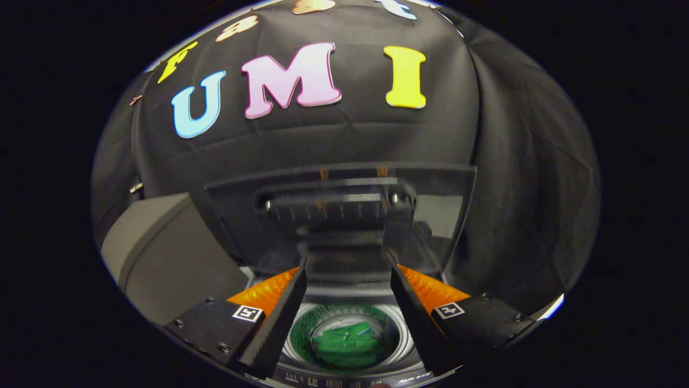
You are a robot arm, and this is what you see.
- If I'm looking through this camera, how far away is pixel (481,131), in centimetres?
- The camera is separated from pixel (481,131) by 56.7 centimetres.
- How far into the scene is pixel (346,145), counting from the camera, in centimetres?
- Pixel (346,145) sits 62.3 centimetres from the camera.
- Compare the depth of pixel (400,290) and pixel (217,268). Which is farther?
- Comparing pixel (400,290) with pixel (217,268), the object at greater depth is pixel (217,268).
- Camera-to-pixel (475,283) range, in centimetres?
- In this image, the depth of pixel (475,283) is roughly 57.0 centimetres.
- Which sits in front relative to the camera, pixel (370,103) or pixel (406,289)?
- When pixel (370,103) and pixel (406,289) are compared by distance to the camera, the closer is pixel (406,289).
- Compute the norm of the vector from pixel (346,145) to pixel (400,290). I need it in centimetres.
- The Euclidean distance from pixel (346,145) to pixel (400,290) measures 59.5 centimetres.
